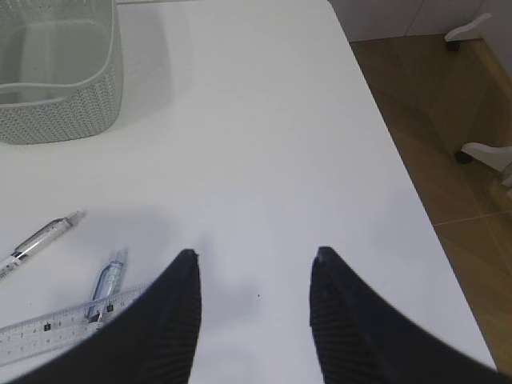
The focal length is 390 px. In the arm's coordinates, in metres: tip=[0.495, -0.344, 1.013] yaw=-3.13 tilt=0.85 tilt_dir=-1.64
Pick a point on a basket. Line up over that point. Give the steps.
Basket: pixel (55, 72)
Going straight down, the gripper lands at: (227, 318)
Error right in the picture ~ -0.194 m
Error up in the picture ~ 0.266 m
Picture right, in the arm's axes = (cos(yaw), sin(yaw)) = (cos(-3.13), sin(-3.13)) = (-1.000, -0.012)
Picture up, in the arm's axes = (-sin(yaw), cos(yaw)) = (0.012, -1.000)
Move = error right * picture right + error up * picture up = -0.194 * (-1.000, -0.012) + 0.266 * (0.012, -1.000) = (0.197, -0.264) m
Goal = tip + move = (0.495, -0.344) + (0.197, -0.264) = (0.692, -0.608) m
Length of the move = sqrt(0.197**2 + (-0.264)**2) = 0.329 m
Lined up before the move (within 0.02 m)? 0.329 >= 0.02, so no
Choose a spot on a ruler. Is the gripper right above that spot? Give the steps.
Ruler: pixel (49, 331)
Going straight down, the gripper lands at: (227, 318)
Error right in the picture ~ -0.141 m
Error up in the picture ~ -0.008 m
Picture right, in the arm's axes = (cos(yaw), sin(yaw)) = (cos(-3.13), sin(-3.13)) = (-1.000, -0.012)
Picture up, in the arm's axes = (-sin(yaw), cos(yaw)) = (0.012, -1.000)
Move = error right * picture right + error up * picture up = -0.141 * (-1.000, -0.012) + (-0.008) * (0.012, -1.000) = (0.141, 0.010) m
Goal = tip + move = (0.495, -0.344) + (0.141, 0.010) = (0.636, -0.334) m
Length of the move = sqrt(0.141**2 + 0.010**2) = 0.141 m
Lined up (within 0.02 m)? 0.141 >= 0.02, so no
